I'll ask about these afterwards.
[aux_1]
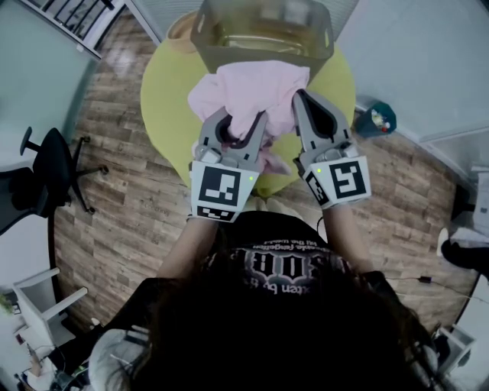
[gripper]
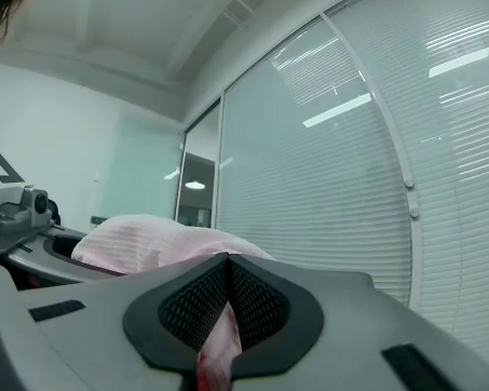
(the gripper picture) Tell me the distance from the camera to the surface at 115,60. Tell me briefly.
Somewhere near 139 cm.

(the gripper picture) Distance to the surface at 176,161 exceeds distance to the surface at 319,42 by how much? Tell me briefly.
Estimated 118 cm.

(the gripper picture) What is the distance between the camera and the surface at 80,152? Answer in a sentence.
I'd say 115 cm.

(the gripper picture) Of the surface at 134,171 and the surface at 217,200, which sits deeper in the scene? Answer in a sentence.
The surface at 134,171 is the farther one.

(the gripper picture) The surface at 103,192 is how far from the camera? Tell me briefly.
About 131 cm from the camera.

